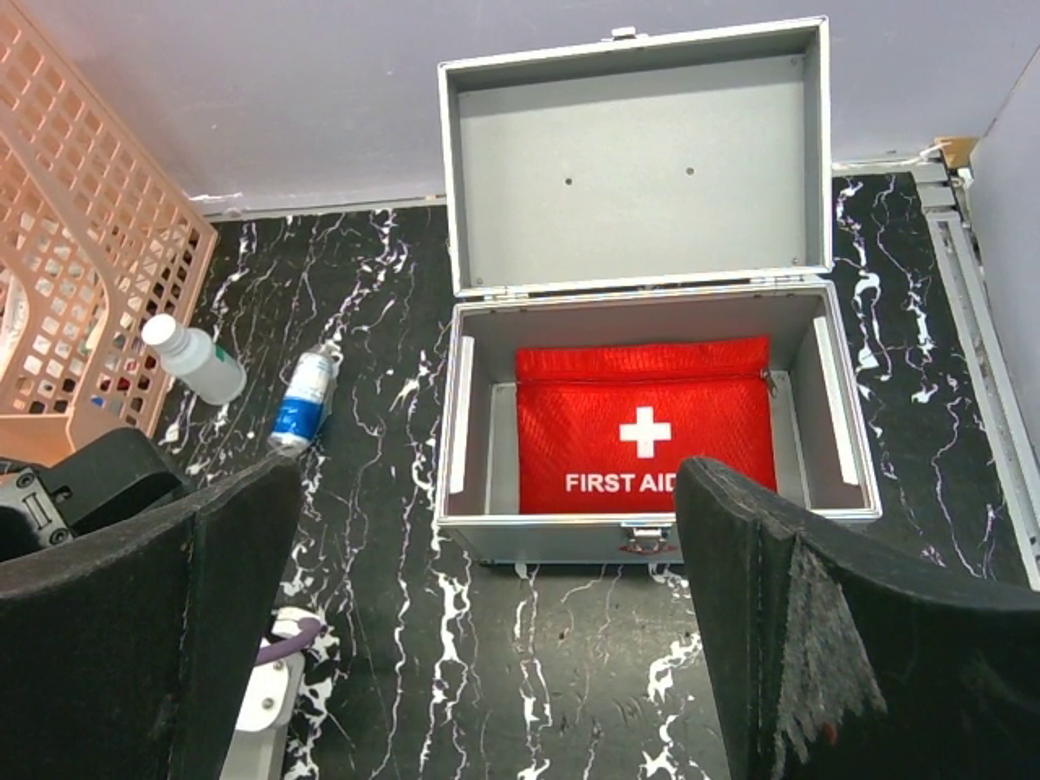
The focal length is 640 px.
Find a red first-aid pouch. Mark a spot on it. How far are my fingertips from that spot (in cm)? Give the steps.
Where the fingertips would meet: at (486, 468), depth ≈ 14.9 cm
Red first-aid pouch: at (611, 418), depth ≈ 46.9 cm
Ahead = object depth − fingertip depth = 46.9 − 14.9 = 32.0 cm
Right of the fingertips ≈ 7.4 cm
Down from the fingertips ≈ 0.0 cm
Distance = √(ahead² + right² + down²) = √(32.0² + 7.4² + 0.0²) = 32.8 cm
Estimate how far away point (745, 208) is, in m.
0.451
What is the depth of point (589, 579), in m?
0.469
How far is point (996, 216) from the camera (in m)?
0.558
